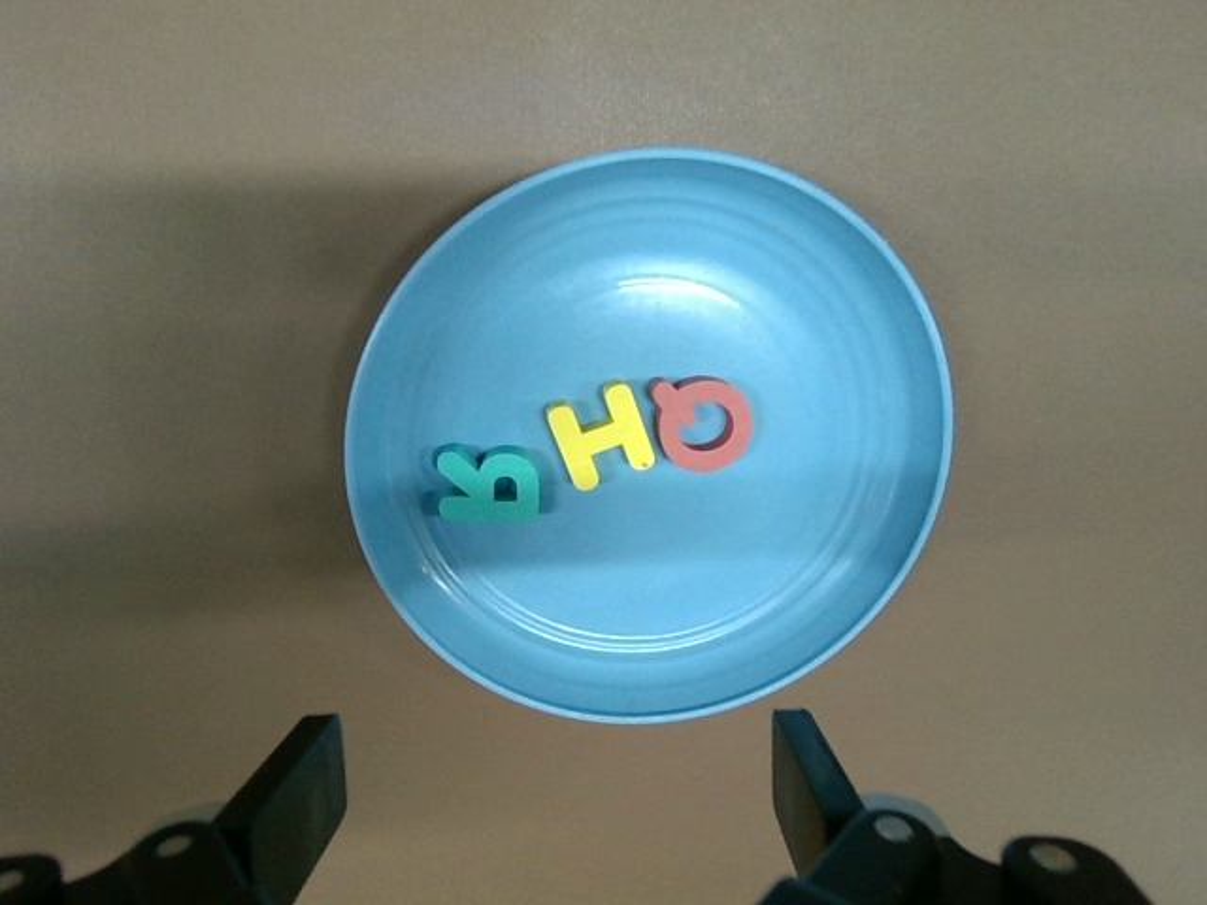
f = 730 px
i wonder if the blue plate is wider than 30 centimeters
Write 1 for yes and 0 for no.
0
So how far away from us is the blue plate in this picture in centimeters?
27.0
